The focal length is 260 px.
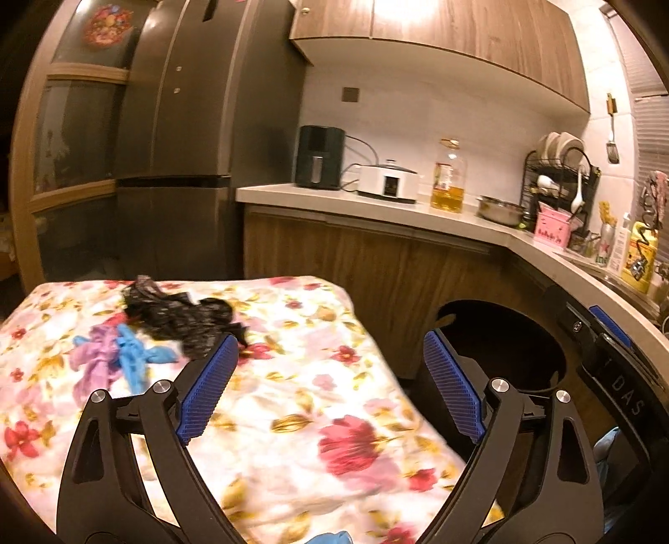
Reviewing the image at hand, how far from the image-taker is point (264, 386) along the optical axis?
0.851 feet

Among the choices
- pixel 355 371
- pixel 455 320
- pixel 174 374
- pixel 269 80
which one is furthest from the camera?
pixel 269 80

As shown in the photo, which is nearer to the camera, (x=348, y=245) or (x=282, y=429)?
(x=282, y=429)

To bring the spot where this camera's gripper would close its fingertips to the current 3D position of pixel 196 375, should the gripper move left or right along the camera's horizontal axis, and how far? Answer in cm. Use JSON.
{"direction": "left", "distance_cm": 4.8}

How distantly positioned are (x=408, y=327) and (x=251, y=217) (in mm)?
719

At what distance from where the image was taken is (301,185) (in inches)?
43.99

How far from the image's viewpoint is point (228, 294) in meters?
0.47

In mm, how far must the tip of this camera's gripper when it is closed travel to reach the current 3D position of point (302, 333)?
278

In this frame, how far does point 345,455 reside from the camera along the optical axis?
0.19 meters

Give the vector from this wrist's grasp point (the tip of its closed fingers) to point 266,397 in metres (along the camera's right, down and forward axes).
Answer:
(-0.071, 0.108, 0.115)

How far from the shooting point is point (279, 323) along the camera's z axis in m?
0.41

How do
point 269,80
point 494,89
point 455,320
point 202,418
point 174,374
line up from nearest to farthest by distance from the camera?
1. point 202,418
2. point 174,374
3. point 455,320
4. point 269,80
5. point 494,89

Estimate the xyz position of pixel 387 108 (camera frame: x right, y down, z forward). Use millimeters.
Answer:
(301, -845, 1149)

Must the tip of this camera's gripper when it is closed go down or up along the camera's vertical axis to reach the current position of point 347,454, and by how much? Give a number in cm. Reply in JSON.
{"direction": "down", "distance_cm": 14.4}

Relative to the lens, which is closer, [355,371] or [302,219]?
[355,371]

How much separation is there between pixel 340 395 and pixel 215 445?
0.16 m

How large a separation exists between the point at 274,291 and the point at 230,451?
1.177ft

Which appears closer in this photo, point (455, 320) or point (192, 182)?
point (455, 320)

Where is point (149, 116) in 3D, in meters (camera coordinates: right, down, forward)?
(-0.742, -0.615, 0.705)

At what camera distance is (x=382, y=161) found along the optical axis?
49.03 inches

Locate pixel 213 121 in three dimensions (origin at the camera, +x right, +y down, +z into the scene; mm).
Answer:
(-389, -478, 674)

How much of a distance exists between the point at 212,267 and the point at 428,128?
4.032ft

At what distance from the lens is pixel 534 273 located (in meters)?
0.55

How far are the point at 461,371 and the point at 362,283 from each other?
81.8 cm

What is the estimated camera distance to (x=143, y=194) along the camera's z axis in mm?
827

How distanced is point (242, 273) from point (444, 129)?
4.058ft

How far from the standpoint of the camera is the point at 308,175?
1071mm
